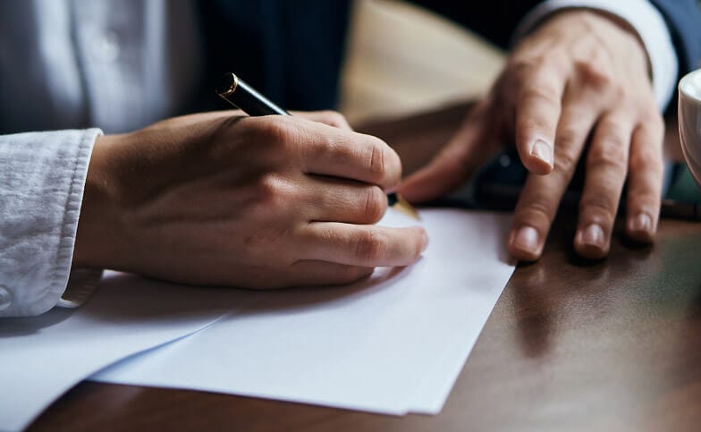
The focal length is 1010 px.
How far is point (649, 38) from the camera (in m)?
0.59
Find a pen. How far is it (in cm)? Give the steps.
Location: (270, 108)
Edge pixels: (222, 80), (417, 216)
Span in pixels = √((417 − 222)² + (216 − 80)²) = 238 px
Real span ≈ 10.5 cm
Depth = focal length × real span / span in pixels = 1010 × 10.5 / 238 = 44.6 cm
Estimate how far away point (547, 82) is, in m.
0.53
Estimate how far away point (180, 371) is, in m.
0.39
